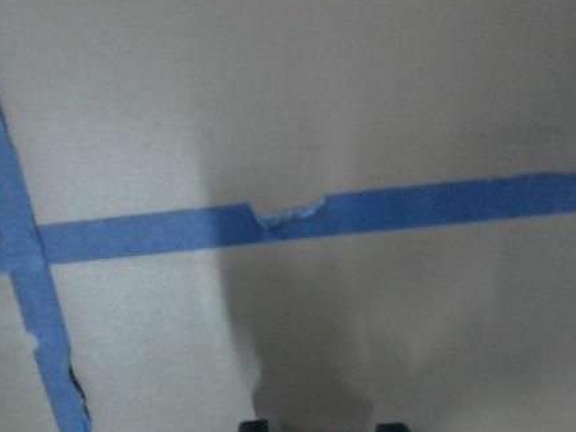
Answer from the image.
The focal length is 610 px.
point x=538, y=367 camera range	14.6cm
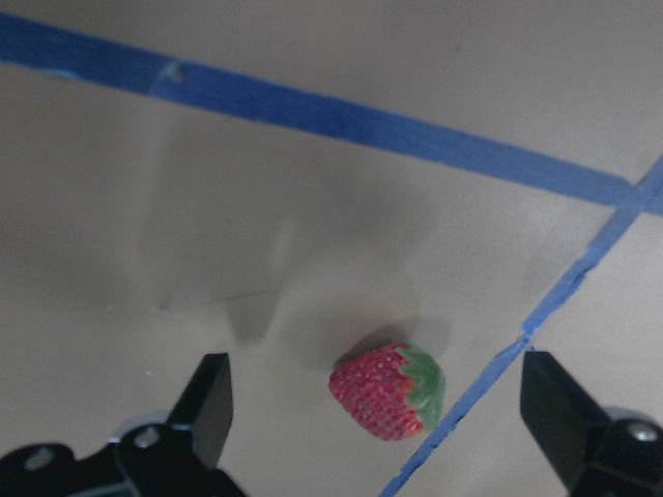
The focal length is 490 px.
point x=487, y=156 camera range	13.0cm
